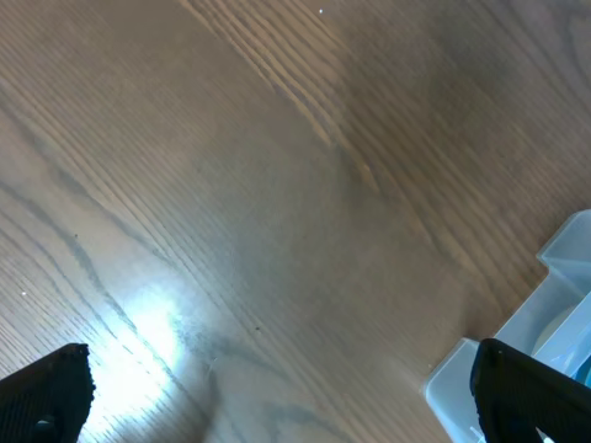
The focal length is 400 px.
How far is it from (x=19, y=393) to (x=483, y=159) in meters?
0.403

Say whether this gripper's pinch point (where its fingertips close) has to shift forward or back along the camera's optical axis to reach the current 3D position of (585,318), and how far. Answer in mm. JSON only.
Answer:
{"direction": "forward", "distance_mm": 175}

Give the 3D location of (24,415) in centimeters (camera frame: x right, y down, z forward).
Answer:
(-4.9, 3.5, 6.8)

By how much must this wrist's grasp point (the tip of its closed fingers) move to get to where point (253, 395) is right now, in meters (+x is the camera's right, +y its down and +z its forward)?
(-0.034, 0.128, 0.273)

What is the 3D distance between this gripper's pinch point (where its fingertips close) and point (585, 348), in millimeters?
241

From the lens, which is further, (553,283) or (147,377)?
(553,283)

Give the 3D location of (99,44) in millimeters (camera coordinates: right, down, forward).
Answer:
(-186, -167, 366)

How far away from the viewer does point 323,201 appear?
0.377 metres

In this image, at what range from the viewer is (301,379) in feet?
1.218

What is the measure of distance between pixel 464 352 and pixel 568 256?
0.437 feet

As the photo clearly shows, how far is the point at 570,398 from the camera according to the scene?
68 mm

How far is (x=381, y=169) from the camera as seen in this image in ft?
1.251

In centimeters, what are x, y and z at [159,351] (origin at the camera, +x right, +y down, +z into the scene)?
(-12.7, 12.1, 36.3)

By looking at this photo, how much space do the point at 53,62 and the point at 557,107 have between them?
0.482 m

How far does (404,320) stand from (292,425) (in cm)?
14.3

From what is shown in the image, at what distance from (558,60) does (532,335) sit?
10.36 inches

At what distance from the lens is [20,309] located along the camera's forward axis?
35.6 centimetres

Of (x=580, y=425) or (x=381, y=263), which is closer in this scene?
(x=580, y=425)

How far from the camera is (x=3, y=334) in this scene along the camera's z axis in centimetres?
35.5

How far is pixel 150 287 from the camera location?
36.4 cm

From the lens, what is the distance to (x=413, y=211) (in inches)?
15.06

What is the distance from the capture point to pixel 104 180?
1.193 feet

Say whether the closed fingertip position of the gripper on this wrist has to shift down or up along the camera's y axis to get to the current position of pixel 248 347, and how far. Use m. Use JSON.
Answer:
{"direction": "down", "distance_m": 0.083}

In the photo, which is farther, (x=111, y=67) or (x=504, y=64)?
(x=504, y=64)

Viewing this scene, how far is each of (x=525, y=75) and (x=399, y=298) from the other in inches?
9.66
